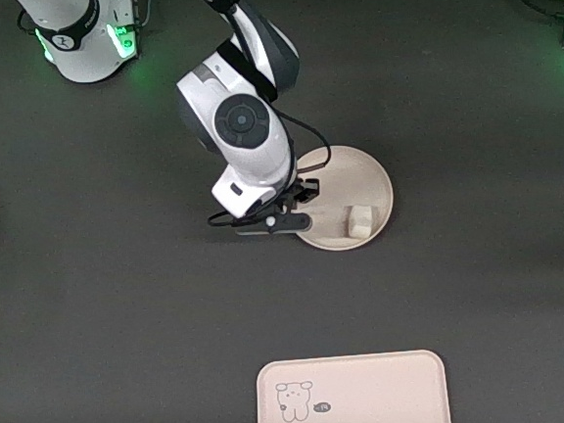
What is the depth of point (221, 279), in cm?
111.3
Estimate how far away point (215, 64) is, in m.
0.827
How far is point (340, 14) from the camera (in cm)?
129.1
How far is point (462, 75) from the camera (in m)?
1.237
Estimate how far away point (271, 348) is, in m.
1.070
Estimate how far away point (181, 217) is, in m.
1.159
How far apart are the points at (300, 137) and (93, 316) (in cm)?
49.1
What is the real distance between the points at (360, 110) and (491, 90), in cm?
25.4
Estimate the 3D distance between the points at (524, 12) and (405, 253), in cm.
57.2
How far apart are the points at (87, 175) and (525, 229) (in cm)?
80.7
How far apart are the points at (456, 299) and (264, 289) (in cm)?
32.9
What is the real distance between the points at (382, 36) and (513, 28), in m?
0.262
